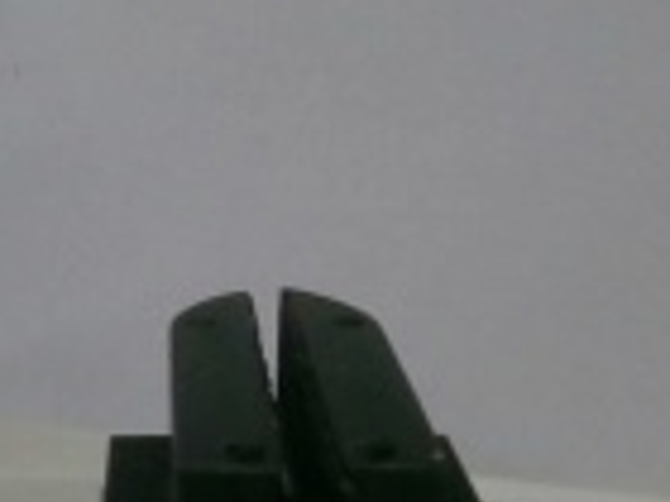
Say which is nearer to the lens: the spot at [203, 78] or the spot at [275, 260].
The spot at [275, 260].
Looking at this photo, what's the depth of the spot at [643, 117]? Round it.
24 centimetres.
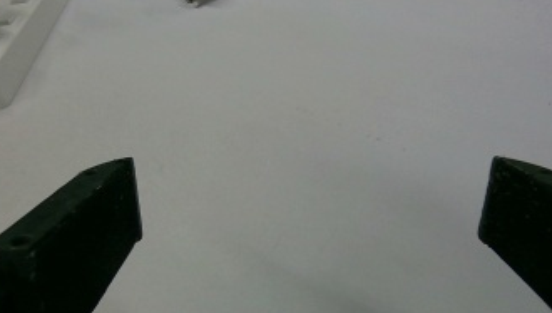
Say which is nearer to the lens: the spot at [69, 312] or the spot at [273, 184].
The spot at [69, 312].
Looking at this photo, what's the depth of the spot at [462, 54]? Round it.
25 centimetres.
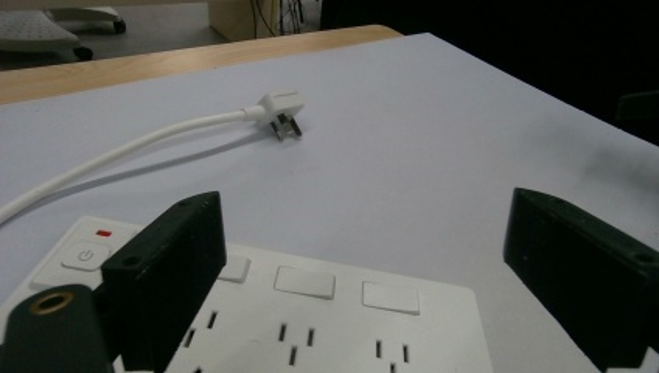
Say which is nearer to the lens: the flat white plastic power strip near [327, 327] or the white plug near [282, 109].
The flat white plastic power strip.
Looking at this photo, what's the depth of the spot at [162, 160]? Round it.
25 centimetres.
